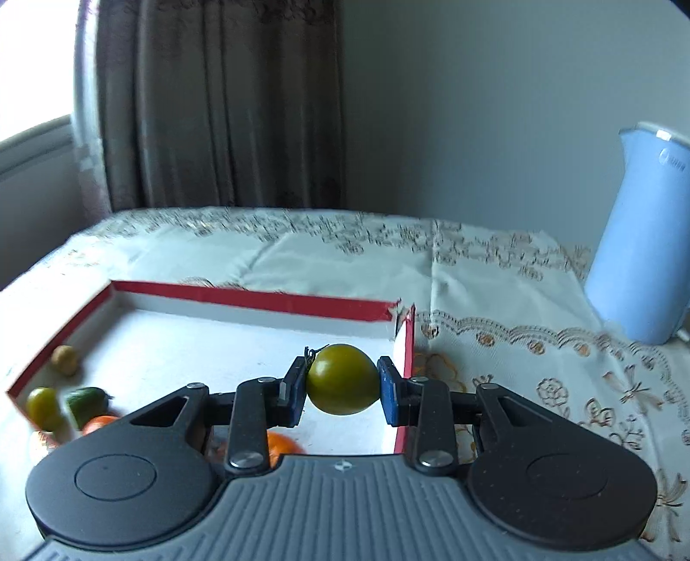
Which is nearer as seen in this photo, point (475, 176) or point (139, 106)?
point (139, 106)

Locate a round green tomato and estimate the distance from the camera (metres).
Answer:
[343,380], 0.114 metres

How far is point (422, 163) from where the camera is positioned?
981 millimetres

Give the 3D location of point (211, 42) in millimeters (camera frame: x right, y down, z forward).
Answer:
(-339, -640, 610)

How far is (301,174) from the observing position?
1.100 m

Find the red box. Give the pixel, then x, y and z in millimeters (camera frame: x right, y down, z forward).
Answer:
(255, 300), at (-74, 11, 272)

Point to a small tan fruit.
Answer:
(65, 359)

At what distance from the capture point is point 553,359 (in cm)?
23.8

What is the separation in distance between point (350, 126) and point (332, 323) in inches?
40.76

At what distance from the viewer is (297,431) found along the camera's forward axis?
19.4 centimetres

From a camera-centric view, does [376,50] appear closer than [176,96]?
No

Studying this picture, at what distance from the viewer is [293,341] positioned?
0.860ft

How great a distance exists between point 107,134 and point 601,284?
3.087 feet

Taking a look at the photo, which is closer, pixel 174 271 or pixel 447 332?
pixel 447 332

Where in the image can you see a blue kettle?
(643,233)

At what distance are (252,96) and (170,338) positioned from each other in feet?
2.557

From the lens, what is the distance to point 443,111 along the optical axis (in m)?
0.856

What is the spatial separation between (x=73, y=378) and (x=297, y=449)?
23.2cm

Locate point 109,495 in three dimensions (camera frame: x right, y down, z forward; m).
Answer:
(-0.042, 0.037, 0.037)

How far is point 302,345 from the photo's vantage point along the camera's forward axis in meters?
0.258

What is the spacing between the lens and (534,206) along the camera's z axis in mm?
811
